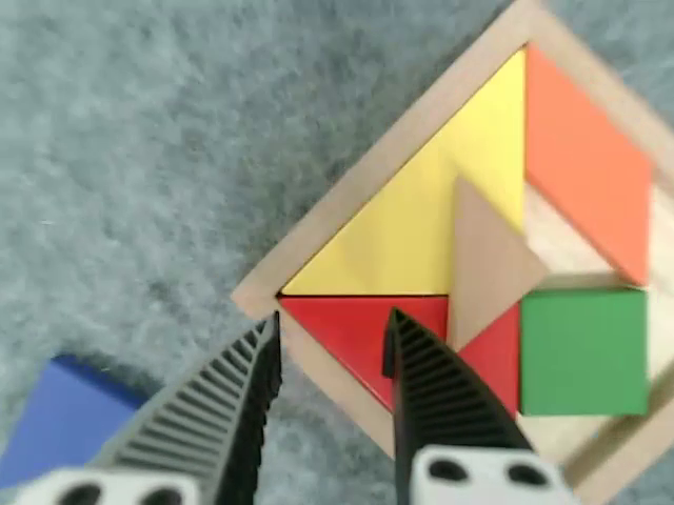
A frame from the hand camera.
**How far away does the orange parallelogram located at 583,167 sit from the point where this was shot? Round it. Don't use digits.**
Fifteen centimetres

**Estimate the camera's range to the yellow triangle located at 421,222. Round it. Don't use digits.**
Fifteen centimetres

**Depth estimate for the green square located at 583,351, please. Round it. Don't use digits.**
Fifteen centimetres

